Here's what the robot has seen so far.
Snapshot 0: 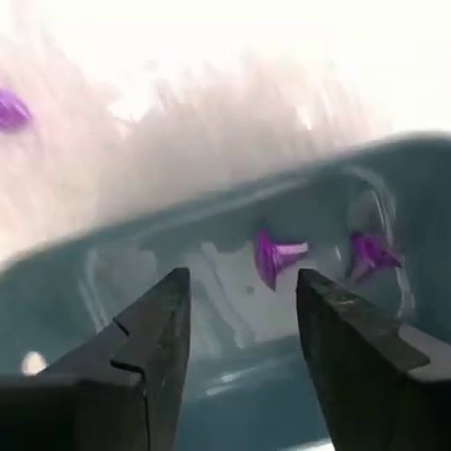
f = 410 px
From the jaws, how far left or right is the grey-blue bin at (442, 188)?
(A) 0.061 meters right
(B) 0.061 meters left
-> (A) 0.061 meters right
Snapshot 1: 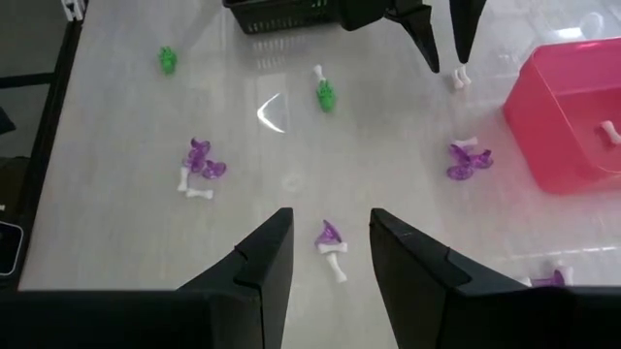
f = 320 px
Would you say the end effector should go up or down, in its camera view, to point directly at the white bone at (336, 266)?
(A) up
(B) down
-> (B) down
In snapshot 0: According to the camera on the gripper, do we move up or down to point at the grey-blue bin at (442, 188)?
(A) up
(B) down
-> (A) up
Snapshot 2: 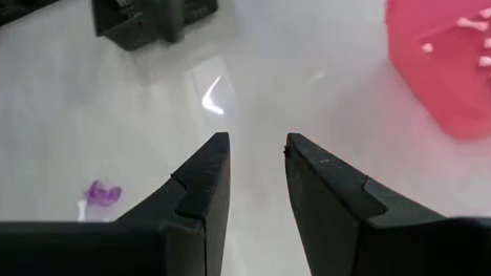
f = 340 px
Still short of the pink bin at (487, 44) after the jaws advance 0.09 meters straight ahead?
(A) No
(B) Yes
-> (B) Yes
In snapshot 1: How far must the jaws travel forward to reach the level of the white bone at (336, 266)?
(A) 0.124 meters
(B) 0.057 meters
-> (A) 0.124 meters
